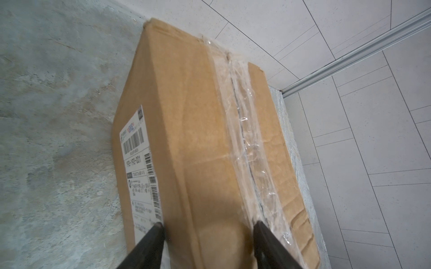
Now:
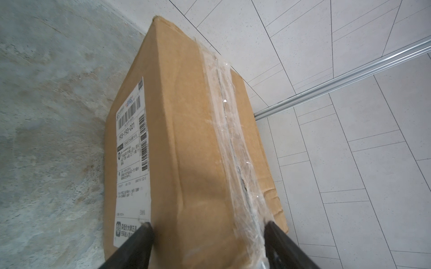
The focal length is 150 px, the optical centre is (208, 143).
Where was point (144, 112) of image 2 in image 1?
moved
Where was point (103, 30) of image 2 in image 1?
[113, 34]
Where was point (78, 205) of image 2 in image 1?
[116, 220]
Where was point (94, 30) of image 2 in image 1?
[105, 37]
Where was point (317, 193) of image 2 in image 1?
[363, 175]
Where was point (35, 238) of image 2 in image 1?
[86, 255]
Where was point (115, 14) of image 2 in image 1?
[123, 12]
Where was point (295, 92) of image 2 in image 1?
[335, 57]
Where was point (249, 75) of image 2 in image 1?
[275, 48]
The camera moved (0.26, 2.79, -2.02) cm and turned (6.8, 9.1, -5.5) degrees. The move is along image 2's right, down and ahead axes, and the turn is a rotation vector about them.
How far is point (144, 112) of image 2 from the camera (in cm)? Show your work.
In image 1: it moved, so can't triangulate
Depth by eye ≈ 11.3 cm
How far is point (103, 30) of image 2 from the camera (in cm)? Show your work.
In image 1: (113, 34)
Lens distortion: small, but non-square pixels can throw off triangulation
Depth by eye ≈ 25.1 cm
